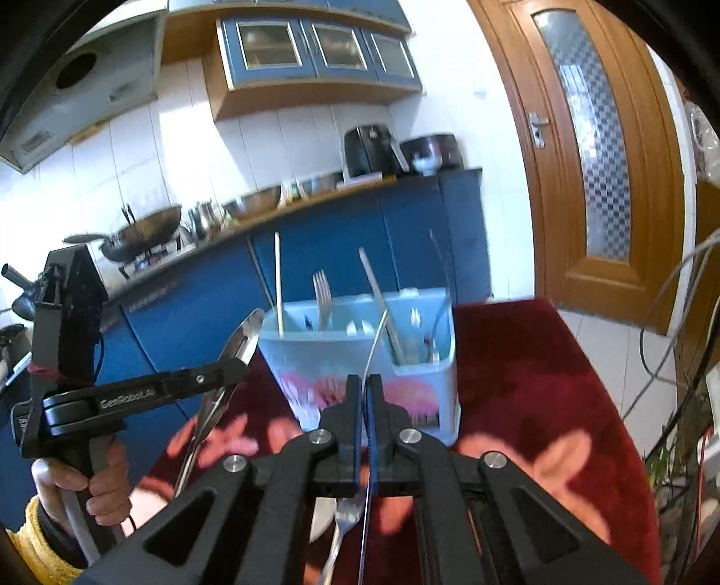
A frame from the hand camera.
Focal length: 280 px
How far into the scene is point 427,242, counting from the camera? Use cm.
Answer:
112.4
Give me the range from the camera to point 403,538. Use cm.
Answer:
16.3
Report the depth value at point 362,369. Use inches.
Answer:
8.8
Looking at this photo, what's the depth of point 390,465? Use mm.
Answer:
73
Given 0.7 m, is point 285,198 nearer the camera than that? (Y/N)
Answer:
N
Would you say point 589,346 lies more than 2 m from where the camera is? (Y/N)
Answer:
N
